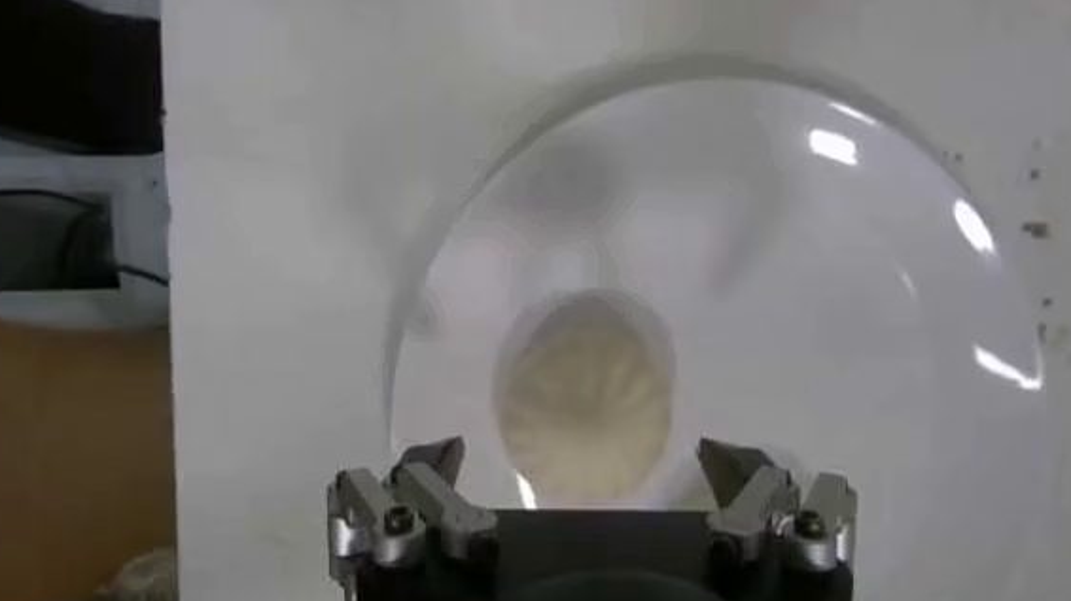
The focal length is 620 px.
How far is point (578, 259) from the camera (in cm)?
29.6
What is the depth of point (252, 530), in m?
0.293
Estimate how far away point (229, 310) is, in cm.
29.3
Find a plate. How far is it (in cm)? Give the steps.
Position in the image: (725, 201)
Edge pixels: (454, 223), (1049, 448)
Size in the image = √((1049 - 454)² + (448 - 223)²) = 636 px
True size ≈ 30.4 cm
Distance = focal length · true size / size in the image = 620 · 30.4 / 636 = 29.6 cm
